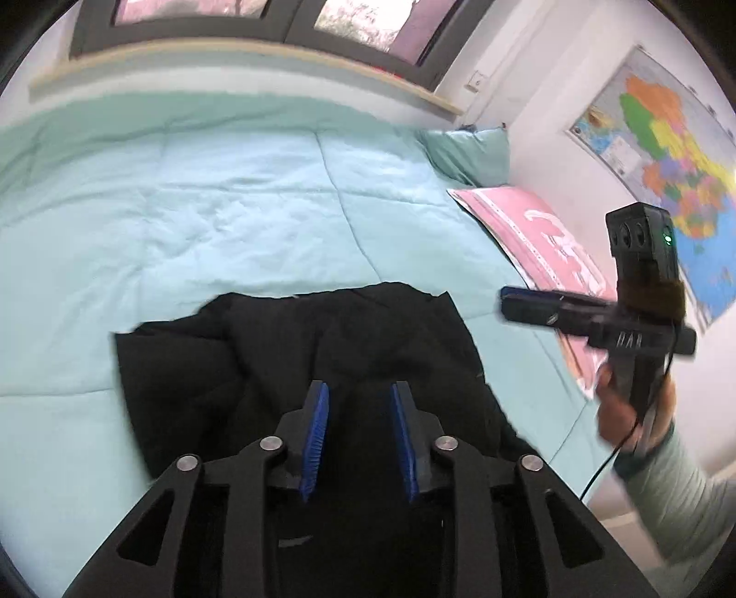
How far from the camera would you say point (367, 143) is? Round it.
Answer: The estimated depth of point (367, 143) from the camera is 0.67m.
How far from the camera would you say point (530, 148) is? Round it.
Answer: The estimated depth of point (530, 148) from the camera is 0.79m.
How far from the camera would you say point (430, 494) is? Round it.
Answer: The estimated depth of point (430, 494) from the camera is 0.07m.
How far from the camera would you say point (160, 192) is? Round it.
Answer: The estimated depth of point (160, 192) from the camera is 0.33m.
